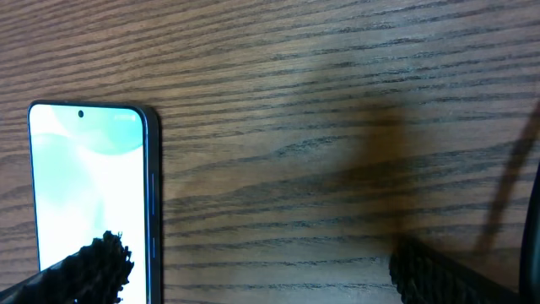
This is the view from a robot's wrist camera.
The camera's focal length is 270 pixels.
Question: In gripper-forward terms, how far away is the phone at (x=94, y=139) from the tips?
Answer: The fingertips would come level with the phone at (x=94, y=139) after a forward move of 0.043m.

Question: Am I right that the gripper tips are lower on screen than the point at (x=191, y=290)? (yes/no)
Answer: No.

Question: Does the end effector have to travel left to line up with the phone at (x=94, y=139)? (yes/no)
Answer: Yes.

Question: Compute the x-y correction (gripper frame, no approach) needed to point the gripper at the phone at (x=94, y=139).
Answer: Aligning the claw with the phone at (x=94, y=139) in the tool frame takes 0.079m left and 0.024m up.

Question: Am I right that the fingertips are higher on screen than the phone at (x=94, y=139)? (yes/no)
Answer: No.

